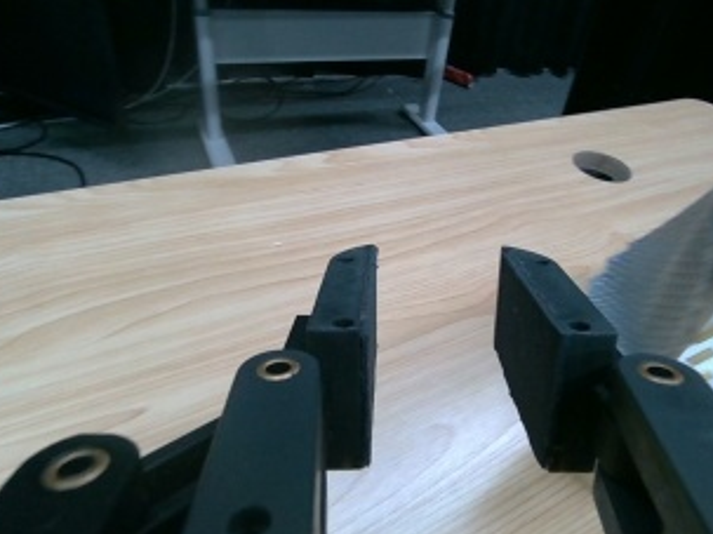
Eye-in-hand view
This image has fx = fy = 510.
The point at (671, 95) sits 1254 mm from the camera.
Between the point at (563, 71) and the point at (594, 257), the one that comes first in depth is the point at (594, 257).
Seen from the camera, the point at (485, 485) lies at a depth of 206 mm.
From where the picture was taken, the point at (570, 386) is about 75 mm away.
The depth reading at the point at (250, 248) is 302 mm.
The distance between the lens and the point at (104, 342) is 245 mm.
